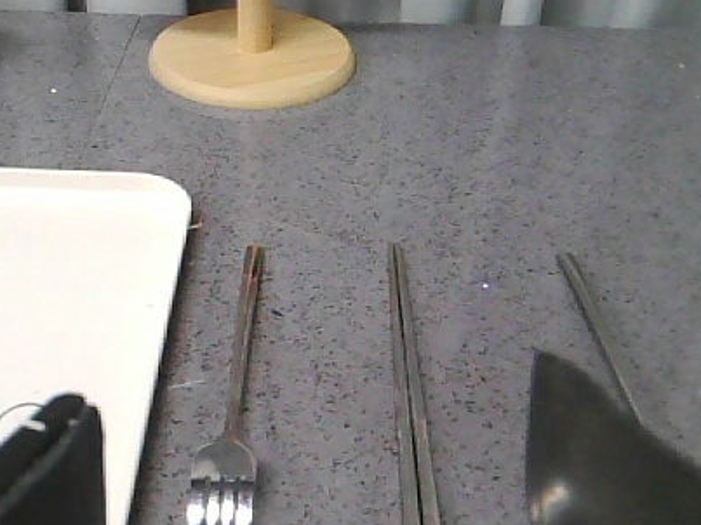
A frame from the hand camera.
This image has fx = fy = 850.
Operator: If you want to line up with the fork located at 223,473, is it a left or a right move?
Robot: The answer is left.
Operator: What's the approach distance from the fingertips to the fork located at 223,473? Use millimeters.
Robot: 162 millimeters ahead.
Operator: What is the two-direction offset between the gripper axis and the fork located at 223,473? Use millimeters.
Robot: It's 34 millimeters left and 128 millimeters down.
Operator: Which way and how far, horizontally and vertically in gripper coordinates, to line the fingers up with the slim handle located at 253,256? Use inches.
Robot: You'd move 1.2 inches left and 4.0 inches down.
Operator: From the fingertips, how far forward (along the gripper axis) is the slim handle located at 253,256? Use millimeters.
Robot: Around 302 millimeters forward.
